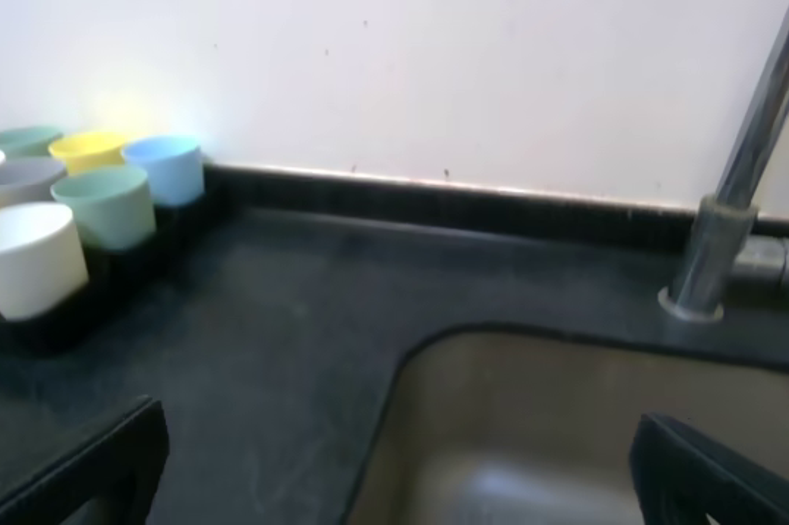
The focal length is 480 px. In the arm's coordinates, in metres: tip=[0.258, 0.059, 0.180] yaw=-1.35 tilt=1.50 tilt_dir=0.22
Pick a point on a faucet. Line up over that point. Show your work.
Faucet: pixel (723, 252)
Spot straight below the gripper: below the picture
Gap right in the picture ≈ 0.230 m
Gap up in the picture ≈ 0.238 m
Picture right, in the arm's axes = (cos(yaw), sin(yaw)) = (cos(-1.35), sin(-1.35)) = (0.219, -0.976)
Picture up, in the arm's axes = (-sin(yaw), cos(yaw)) = (0.976, 0.219)
Move = gap right × picture right + gap up × picture up = 0.230 × (0.219, -0.976) + 0.238 × (0.976, 0.219) = (0.283, -0.172) m
Target = tip + move = (0.258, 0.059) + (0.283, -0.172) = (0.541, -0.113) m
Length of the move = √(0.283² + (-0.172)²) = 0.331 m
Lined up before moving (within 0.02 m)? 0.331 ≥ 0.02, so no
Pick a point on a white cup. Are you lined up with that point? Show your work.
White cup: pixel (16, 251)
Spot straight below the gripper: below the picture
Gap right in the picture ≈ -0.264 m
Gap up in the picture ≈ 0.203 m
Picture right, in the arm's axes = (cos(yaw), sin(yaw)) = (cos(-1.35), sin(-1.35)) = (0.219, -0.976)
Picture up, in the arm's axes = (-sin(yaw), cos(yaw)) = (0.976, 0.219)
Move = gap right × picture right + gap up × picture up = -0.264 × (0.219, -0.976) + 0.203 × (0.976, 0.219) = (0.140, 0.302) m
Target = tip + move = (0.258, 0.059) + (0.140, 0.302) = (0.398, 0.361) m
Length of the move = √(0.140² + 0.302²) = 0.333 m
Lined up (within 0.02 m)? 0.333 ≥ 0.02, so no
